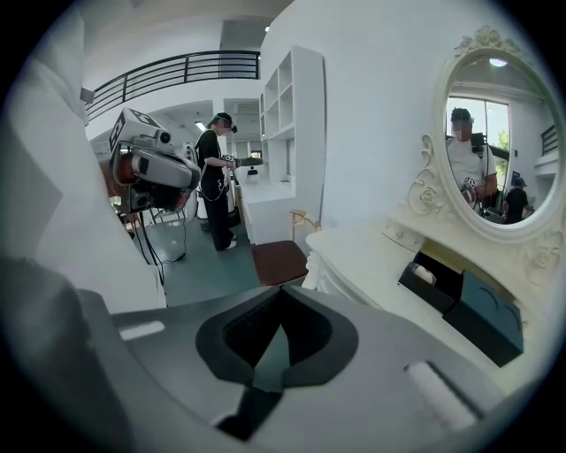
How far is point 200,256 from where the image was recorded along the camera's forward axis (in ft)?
5.675

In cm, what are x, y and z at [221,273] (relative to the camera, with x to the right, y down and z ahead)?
(-72.9, 61.0, 146.0)

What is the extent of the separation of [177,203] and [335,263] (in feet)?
1.436

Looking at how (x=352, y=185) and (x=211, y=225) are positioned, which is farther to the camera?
(x=211, y=225)

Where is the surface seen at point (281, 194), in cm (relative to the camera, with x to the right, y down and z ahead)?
(-0.6, -25.6, 116.6)

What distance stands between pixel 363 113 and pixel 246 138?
475.3 cm

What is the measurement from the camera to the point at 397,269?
1.127ft

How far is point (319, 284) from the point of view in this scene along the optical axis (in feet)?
1.640

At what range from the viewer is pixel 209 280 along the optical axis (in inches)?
53.76

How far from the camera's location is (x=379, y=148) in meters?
0.582

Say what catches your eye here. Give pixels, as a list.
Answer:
- box (426, 283)

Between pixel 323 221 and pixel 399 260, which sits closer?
pixel 399 260

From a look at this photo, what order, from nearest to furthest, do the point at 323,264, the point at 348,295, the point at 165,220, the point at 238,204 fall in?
1. the point at 348,295
2. the point at 323,264
3. the point at 238,204
4. the point at 165,220

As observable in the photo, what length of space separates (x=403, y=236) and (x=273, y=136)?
4.902 feet

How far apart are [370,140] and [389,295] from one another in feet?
2.612

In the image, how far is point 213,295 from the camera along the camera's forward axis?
46.72 inches

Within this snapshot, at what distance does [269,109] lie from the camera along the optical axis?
129.9cm

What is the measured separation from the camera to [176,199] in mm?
178
